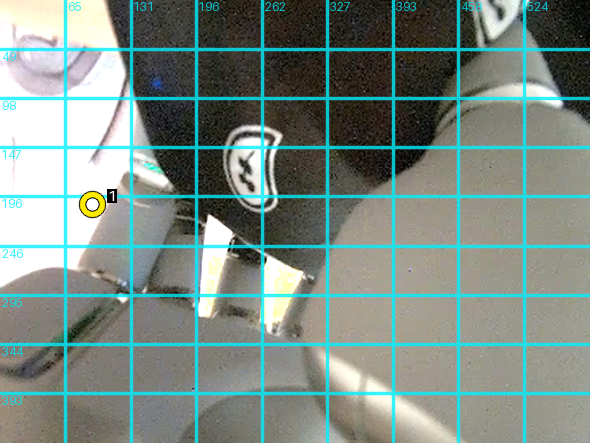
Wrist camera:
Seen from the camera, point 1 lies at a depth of 13.1 inches.
